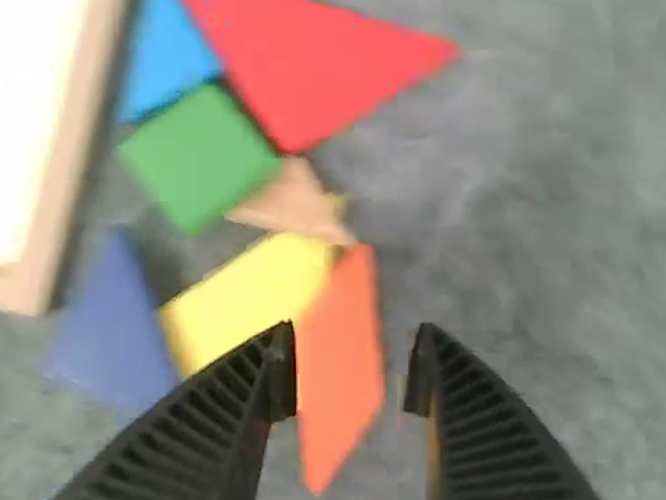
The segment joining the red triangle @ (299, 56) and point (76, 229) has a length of 8.5 centimeters.
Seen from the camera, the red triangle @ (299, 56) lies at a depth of 18.9 centimeters.
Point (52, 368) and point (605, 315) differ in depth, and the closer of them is point (52, 368).
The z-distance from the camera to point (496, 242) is 20.0 centimeters.
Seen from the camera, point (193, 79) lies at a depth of 18.0 centimeters.
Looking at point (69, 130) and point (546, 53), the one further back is point (546, 53).
